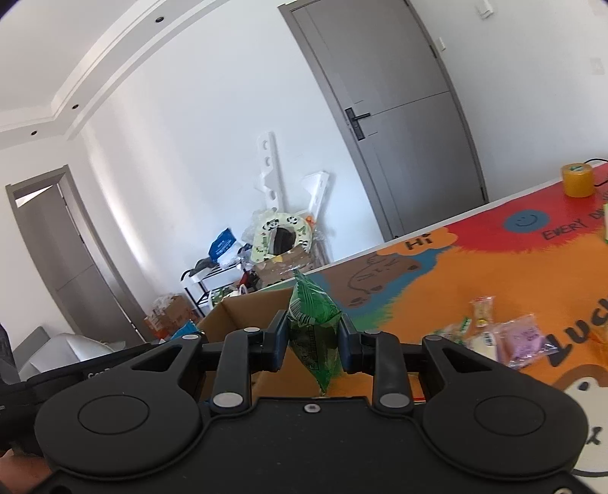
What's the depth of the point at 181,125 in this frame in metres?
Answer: It's roughly 1.9 m from the lens.
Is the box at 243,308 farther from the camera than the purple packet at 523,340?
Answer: yes
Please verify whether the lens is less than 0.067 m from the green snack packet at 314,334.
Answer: no
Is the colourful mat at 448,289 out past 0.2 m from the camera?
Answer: yes
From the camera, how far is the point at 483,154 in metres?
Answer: 1.6 m, roughly.
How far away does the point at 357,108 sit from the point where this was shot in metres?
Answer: Its depth is about 1.7 m.
